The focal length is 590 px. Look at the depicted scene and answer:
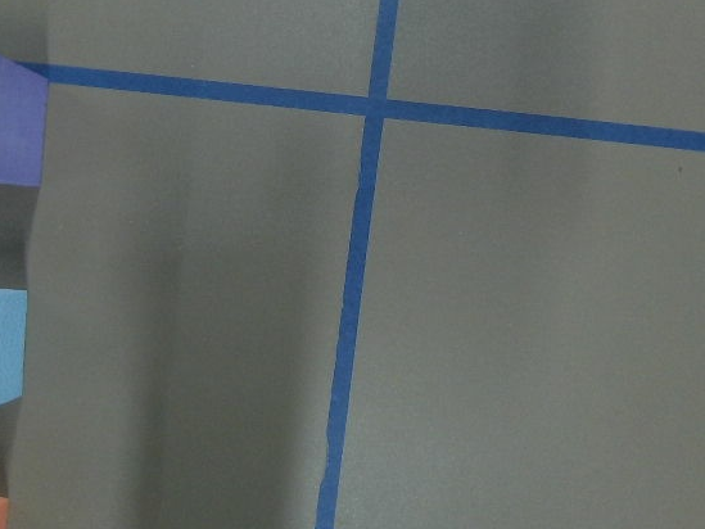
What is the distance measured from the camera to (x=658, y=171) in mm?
316

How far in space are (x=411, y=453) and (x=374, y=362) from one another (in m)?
0.05

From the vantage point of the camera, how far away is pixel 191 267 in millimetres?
326

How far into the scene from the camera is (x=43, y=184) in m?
0.33

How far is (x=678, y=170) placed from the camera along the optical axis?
31.5cm

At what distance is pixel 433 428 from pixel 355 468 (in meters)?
0.05

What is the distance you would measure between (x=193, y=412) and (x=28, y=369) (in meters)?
0.10

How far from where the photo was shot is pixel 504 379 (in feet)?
1.06

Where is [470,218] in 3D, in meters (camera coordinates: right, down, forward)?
(0.064, -0.025, 0.320)

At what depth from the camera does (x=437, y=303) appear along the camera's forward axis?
12.68 inches

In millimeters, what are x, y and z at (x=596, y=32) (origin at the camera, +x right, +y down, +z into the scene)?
(130, -124, 314)

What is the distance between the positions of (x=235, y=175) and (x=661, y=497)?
28.8cm

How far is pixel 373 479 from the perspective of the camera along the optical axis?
0.33m

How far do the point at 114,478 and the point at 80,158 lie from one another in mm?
179

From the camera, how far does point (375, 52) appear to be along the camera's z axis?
0.32 metres

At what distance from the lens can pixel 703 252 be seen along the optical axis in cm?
31.7

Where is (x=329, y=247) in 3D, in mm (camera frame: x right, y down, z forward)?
(-13, -9, 323)

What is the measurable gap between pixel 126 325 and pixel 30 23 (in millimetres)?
177
